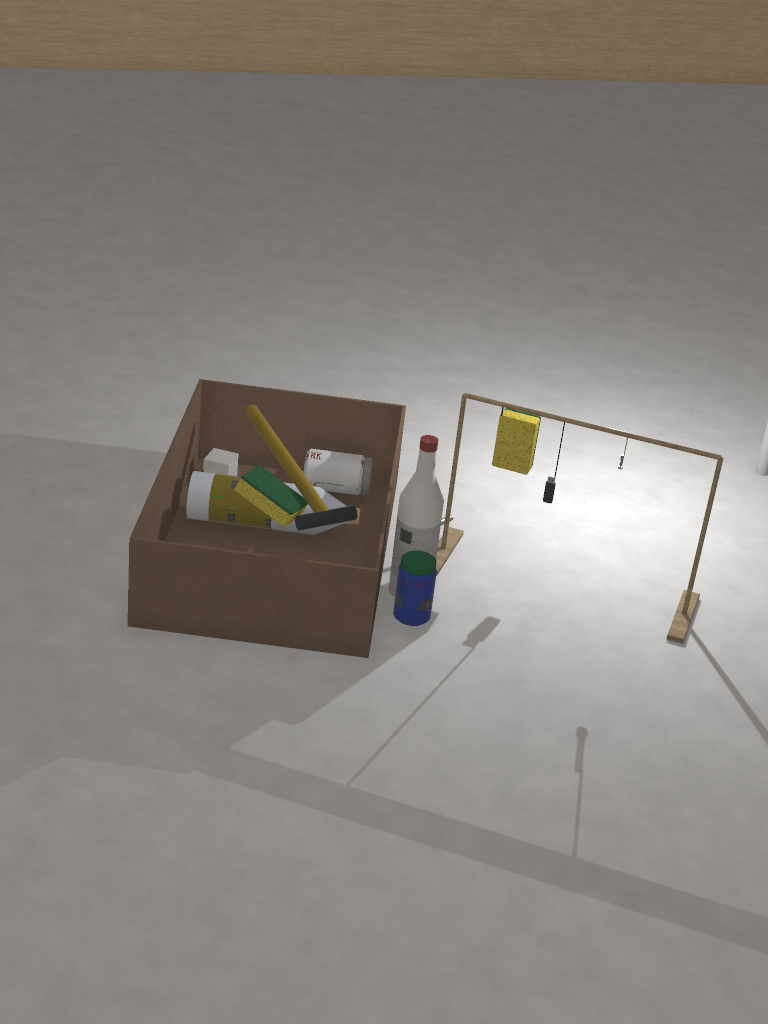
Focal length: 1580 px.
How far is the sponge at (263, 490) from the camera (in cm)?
282.5
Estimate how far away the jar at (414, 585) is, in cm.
269.7
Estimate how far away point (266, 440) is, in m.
2.924
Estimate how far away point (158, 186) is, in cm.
444.4
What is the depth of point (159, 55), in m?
5.431
